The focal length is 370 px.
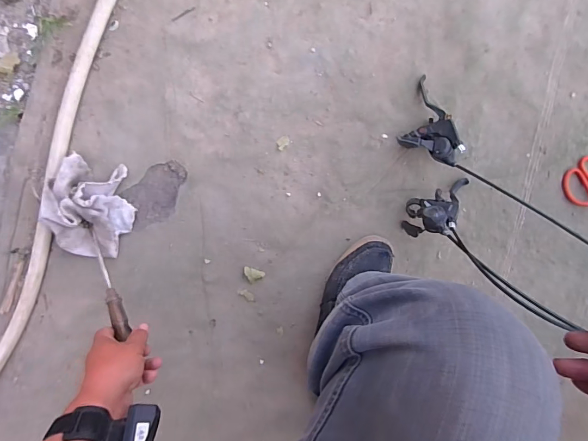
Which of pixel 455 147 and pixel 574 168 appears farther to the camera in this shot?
pixel 574 168

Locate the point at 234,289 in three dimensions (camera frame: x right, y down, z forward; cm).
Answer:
(-10.2, 11.8, 65.7)

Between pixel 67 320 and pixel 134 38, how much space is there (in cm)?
47.1

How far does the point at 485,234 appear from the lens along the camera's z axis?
26.79 inches

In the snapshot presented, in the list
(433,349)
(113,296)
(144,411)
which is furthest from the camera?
(113,296)

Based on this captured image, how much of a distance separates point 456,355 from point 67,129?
24.37 inches

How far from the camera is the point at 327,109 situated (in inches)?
24.83

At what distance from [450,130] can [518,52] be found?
214mm

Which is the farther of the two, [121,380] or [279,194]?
[279,194]

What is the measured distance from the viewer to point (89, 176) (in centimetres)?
60.0

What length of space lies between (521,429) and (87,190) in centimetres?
59.1

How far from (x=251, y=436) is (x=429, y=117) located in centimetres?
63.4

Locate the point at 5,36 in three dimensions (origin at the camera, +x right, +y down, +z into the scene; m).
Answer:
(-0.440, -0.281, 0.588)

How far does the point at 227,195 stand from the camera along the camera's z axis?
0.63m

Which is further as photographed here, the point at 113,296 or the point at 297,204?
the point at 297,204

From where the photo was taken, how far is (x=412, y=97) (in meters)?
0.63

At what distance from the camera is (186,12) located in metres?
0.59

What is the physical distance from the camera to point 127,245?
624 millimetres

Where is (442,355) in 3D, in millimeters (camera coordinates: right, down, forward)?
(83, 75, 205)

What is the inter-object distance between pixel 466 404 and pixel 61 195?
0.59 m

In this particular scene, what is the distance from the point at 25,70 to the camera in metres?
0.59

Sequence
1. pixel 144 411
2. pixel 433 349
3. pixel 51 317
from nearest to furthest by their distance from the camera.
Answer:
pixel 433 349, pixel 144 411, pixel 51 317

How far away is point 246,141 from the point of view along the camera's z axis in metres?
0.62
